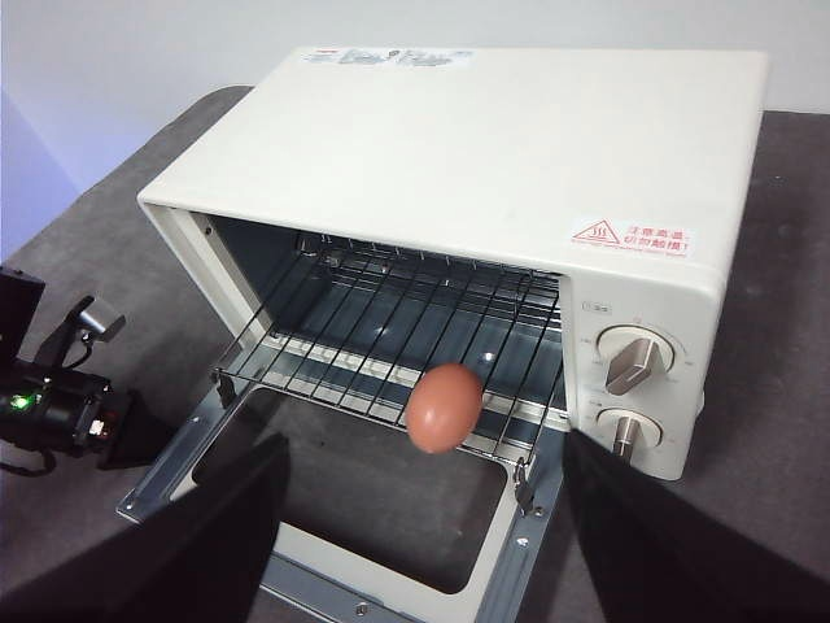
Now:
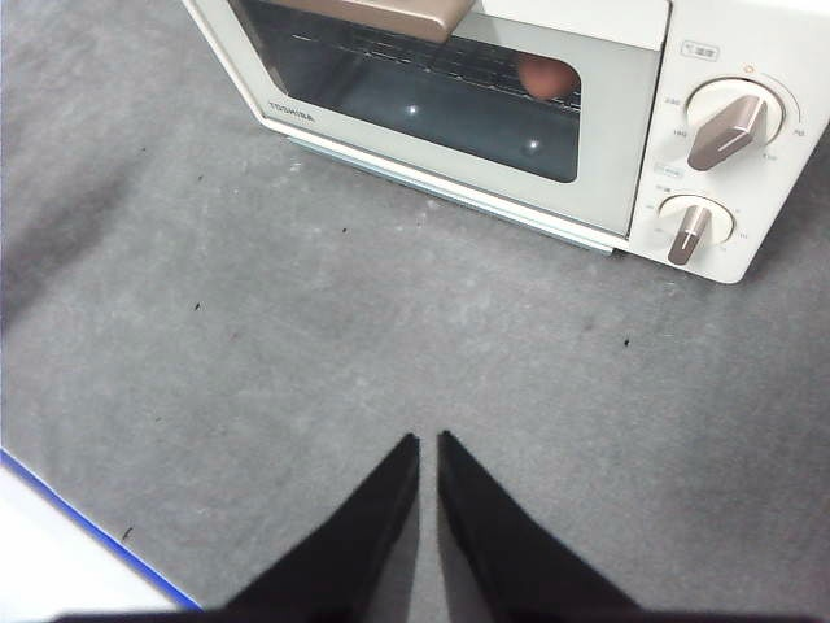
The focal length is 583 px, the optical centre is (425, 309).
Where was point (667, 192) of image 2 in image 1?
[599, 406]
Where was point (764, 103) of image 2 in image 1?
[654, 344]
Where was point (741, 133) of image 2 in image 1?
[640, 368]
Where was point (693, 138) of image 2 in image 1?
[607, 367]
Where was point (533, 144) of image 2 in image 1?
[488, 356]
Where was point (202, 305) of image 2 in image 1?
hidden
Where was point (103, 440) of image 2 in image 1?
out of view
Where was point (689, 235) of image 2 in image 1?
[623, 444]
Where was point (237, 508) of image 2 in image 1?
out of view
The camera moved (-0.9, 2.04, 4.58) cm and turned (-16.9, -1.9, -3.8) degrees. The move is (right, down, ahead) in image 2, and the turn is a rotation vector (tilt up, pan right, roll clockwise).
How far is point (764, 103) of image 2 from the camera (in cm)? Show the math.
Match in image 1: (654, 344)
Lens distortion: small
Corrected for the turn = (654, 344) rotated by (16.9, 1.9, 3.8) degrees = (685, 185)
Parallax in y = 185 - 103 = 82 px
Pixels from centre = 185 - 309 = -124 px
Depth = (focal length · move down - pixels from centre · move ahead) / parallax = (583 · 2.04 - (-124) · 4.58) / 82 = (1189.32 - (-567.92)) / 82 = 1757.24 / 82 = 21.4 cm
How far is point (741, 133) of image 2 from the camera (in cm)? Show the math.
Match in image 1: (640, 368)
Lens distortion: small
Corrected for the turn = (640, 368) rotated by (16.9, 1.9, 3.8) degrees = (666, 209)
Parallax in y = 209 - 133 = 76 px
Pixels from centre = 209 - 309 = -100 px
Depth = (focal length · move down - pixels from centre · move ahead) / parallax = (583 · 2.04 - (-100) · 4.58) / 76 = (1189.32 - (-458)) / 76 = 1647.32 / 76 = 21.7 cm
